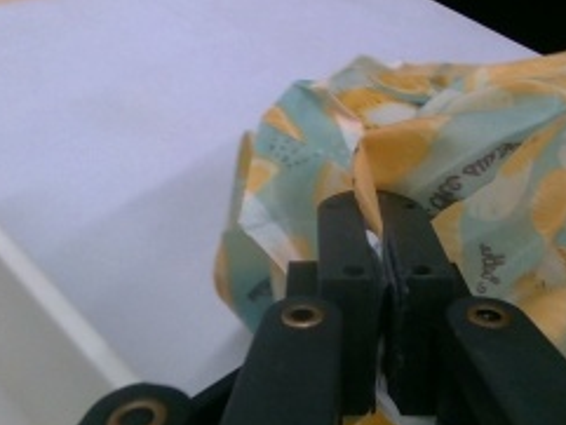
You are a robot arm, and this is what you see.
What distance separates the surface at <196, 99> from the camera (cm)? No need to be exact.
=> 31 cm.
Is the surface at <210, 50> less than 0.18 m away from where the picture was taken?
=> No.
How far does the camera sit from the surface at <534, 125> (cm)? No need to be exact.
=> 12 cm.
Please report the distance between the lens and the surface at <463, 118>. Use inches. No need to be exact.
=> 5 in.
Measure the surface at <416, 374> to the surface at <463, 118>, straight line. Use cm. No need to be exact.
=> 7 cm.
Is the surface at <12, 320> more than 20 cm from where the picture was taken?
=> No.
